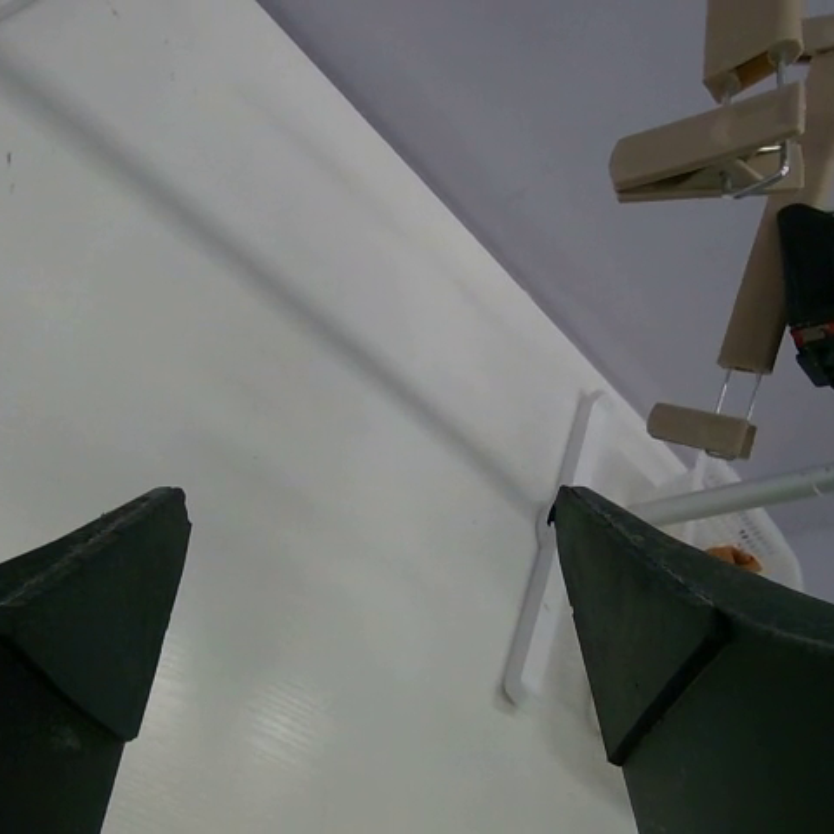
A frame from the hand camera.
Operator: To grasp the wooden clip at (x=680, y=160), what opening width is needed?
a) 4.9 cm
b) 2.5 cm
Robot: b) 2.5 cm
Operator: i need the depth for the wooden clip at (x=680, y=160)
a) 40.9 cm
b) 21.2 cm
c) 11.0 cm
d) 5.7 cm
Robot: b) 21.2 cm
